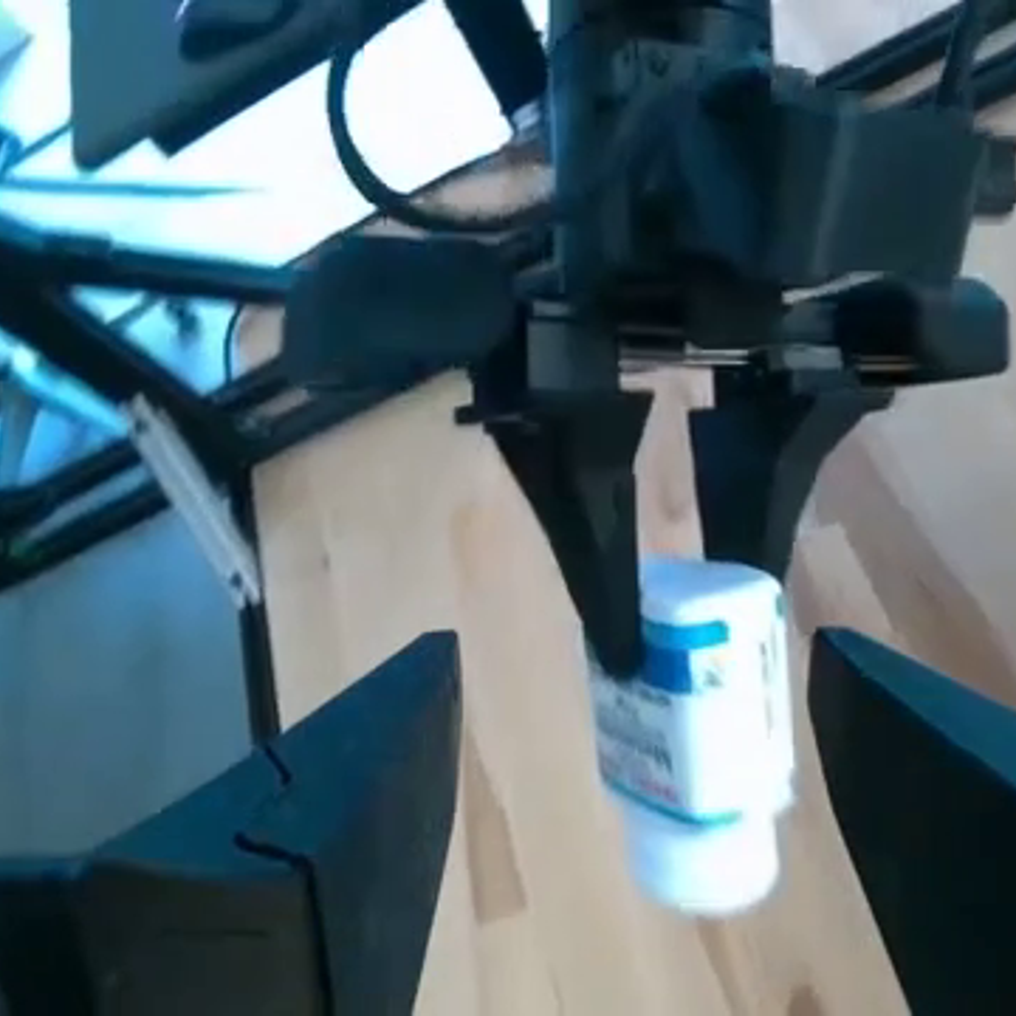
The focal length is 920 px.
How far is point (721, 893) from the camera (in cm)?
23.6
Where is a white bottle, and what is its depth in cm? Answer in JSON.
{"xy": [692, 721], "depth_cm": 22.7}
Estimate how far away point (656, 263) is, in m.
0.192
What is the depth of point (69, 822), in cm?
167.3
